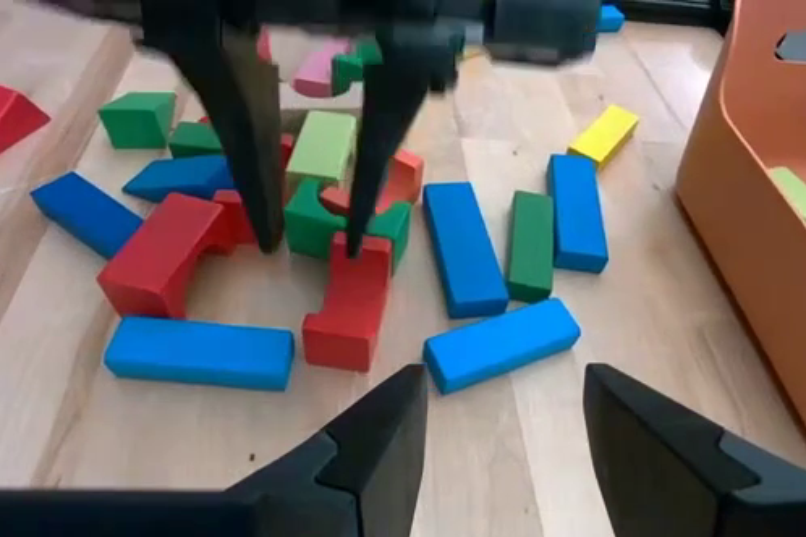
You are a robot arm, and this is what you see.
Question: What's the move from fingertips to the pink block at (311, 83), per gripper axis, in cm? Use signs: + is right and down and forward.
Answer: [-11.1, -6.5, 29.2]

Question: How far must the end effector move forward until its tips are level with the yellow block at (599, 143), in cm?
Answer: 27.6

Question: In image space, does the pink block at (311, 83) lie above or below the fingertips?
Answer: above

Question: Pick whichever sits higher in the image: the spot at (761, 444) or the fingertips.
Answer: the fingertips

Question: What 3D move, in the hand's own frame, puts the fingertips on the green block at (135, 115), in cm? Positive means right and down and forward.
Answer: [-19.8, -4.6, 22.3]

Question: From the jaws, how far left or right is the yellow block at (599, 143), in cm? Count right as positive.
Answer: 8.6

